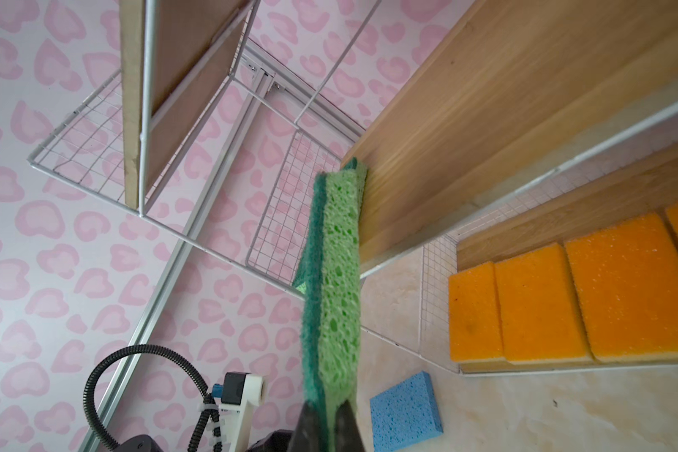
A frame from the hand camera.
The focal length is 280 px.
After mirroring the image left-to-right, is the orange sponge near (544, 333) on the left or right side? left
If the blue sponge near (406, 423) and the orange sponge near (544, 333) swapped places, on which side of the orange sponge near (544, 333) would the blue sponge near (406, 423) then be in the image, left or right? right
